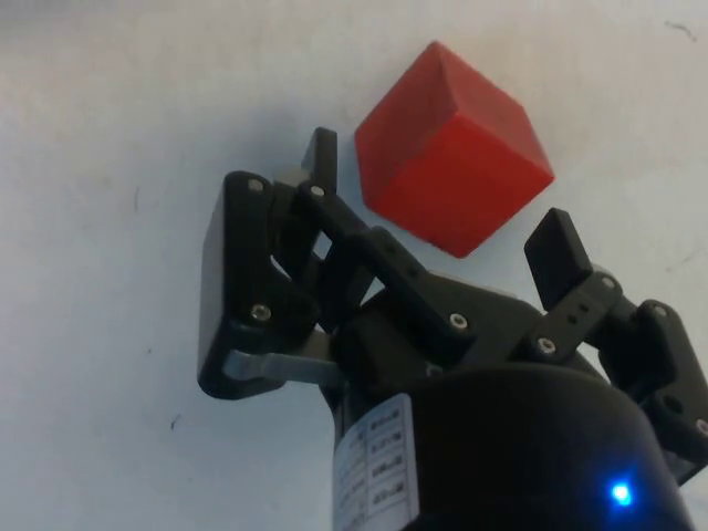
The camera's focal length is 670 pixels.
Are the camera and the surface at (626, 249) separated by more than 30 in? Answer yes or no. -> no
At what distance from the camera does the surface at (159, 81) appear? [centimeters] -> around 25.3 cm
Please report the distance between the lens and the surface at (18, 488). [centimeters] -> around 45.0 cm
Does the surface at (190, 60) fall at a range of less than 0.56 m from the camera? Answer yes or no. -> yes
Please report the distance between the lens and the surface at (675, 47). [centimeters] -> around 26.1 cm
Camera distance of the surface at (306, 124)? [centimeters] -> around 27.0 cm
